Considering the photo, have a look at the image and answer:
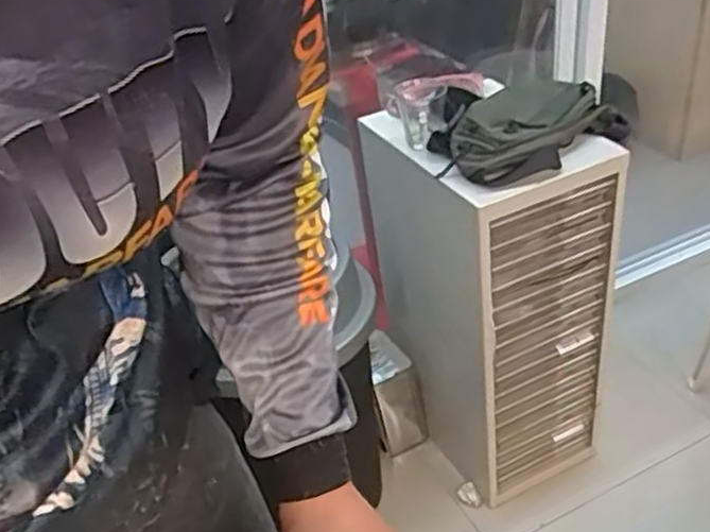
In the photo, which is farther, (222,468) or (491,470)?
(491,470)

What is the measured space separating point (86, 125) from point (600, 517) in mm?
1439

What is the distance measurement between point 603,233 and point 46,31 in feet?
3.647

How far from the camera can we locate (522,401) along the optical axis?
1.332 meters

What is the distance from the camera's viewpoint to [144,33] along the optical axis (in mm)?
273

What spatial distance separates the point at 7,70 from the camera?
0.243 meters

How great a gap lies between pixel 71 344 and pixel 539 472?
4.362ft

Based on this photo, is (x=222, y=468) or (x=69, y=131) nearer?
(x=69, y=131)

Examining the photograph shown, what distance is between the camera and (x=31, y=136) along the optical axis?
10.02 inches

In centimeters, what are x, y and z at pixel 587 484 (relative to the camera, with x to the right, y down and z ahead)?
(49.4, 46.4, 148.0)

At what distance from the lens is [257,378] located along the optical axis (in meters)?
0.508

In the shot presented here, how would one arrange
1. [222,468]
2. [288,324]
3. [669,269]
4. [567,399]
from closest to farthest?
[288,324] → [222,468] → [567,399] → [669,269]

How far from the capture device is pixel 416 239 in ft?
4.432

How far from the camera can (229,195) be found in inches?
19.19

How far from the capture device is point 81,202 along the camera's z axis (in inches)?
10.79

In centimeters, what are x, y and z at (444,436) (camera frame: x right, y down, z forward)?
(19.6, 37.2, 154.9)

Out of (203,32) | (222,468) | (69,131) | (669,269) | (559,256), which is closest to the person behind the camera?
(69,131)

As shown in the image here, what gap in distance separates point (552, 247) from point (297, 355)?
81.9cm

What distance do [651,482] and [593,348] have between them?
0.352 meters

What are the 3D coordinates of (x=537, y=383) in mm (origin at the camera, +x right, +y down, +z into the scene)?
(342, 222, 1335)

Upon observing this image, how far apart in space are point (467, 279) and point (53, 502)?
90.9 centimetres

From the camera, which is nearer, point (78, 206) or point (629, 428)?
point (78, 206)

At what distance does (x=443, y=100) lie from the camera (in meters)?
1.256
